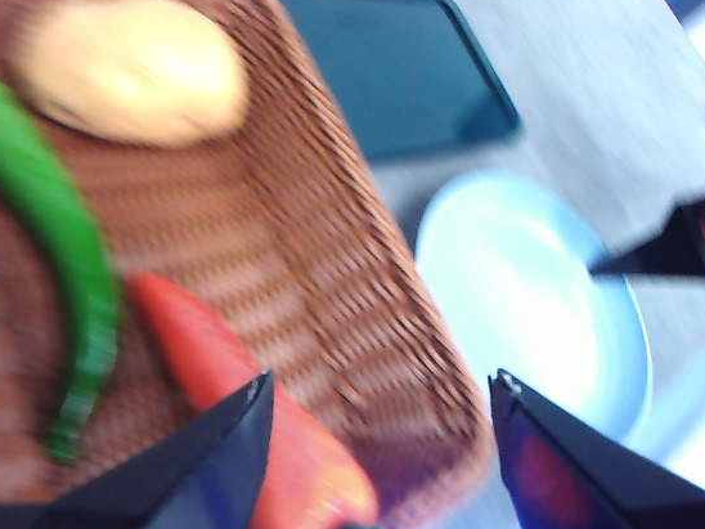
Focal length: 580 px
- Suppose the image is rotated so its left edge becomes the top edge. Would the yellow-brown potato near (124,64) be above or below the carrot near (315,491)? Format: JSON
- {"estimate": "above"}
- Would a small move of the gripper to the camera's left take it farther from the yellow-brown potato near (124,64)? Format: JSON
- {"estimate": "no"}
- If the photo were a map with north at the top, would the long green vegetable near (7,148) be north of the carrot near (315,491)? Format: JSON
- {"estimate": "yes"}
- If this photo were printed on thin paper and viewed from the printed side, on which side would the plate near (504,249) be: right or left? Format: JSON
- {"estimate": "right"}
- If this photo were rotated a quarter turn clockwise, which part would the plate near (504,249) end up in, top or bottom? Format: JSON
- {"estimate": "bottom"}
